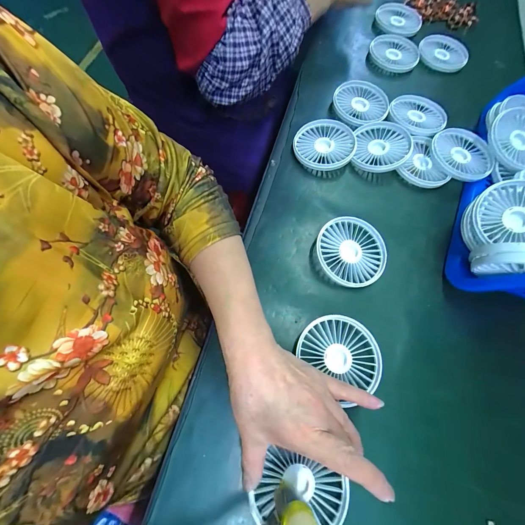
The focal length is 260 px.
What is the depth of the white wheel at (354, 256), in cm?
33.0
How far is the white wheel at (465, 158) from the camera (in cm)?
39.2
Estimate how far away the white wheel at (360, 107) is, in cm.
43.7
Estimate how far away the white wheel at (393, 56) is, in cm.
50.2
